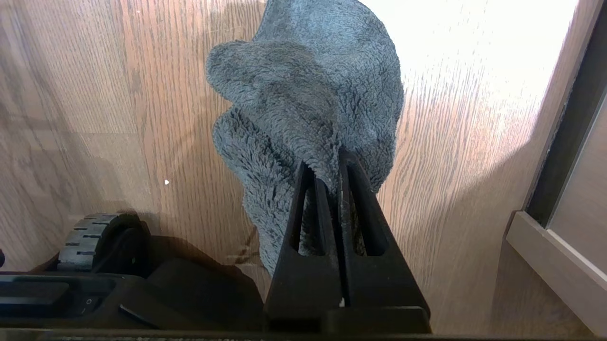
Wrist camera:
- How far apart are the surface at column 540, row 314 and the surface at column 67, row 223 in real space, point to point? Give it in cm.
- 92.0 centimeters.
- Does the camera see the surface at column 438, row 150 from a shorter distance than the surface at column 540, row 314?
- Yes.
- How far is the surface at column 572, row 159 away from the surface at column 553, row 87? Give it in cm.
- 10.6 centimeters.
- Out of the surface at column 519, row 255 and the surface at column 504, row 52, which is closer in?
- The surface at column 504, row 52.
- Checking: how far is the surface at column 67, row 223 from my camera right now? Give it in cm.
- 56.0 centimeters.
